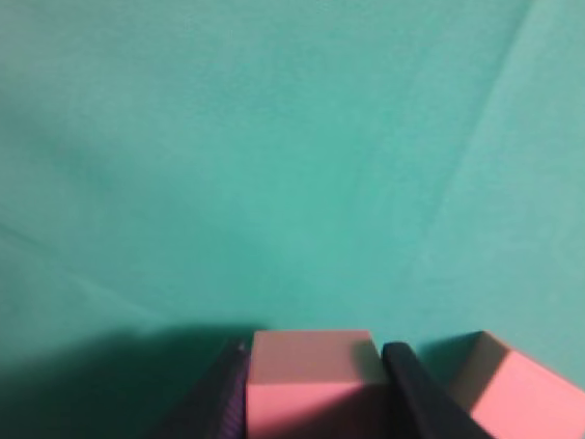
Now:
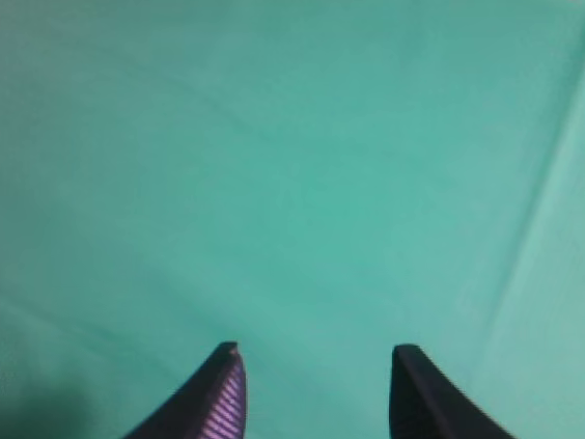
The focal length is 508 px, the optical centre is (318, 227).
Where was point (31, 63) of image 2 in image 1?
out of view
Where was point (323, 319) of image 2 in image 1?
[189, 109]
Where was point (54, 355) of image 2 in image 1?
out of view
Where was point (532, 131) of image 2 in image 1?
out of view
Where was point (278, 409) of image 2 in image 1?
[129, 254]
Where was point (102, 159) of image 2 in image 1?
out of view
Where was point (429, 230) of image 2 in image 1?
out of view
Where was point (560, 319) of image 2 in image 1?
[579, 83]
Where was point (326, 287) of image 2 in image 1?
[190, 56]
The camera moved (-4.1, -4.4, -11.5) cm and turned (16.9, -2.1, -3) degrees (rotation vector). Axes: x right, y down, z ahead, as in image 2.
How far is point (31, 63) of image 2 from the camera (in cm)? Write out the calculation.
Same point in image 1: out of view, so can't triangulate
Depth by eye ≈ 37.0 cm
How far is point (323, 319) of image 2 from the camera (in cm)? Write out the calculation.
Same point in image 1: (189, 109)
Lens distortion: small
With the camera's turn undone = (189, 109) rotated by (-16.9, 2.1, 3) degrees = (214, 255)
Disparity in x = 214 - 323 = -109 px
Pixels from centre = 214 - 318 = -104 px
Depth = (focal length · move right - pixels from centre · move ahead) / disparity = (508 · (-4.1) - (-104) · (-11.5)) / (-109) = (-2082.8 - 1196) / (-109) = -3278.8 / (-109) = 30.1 cm
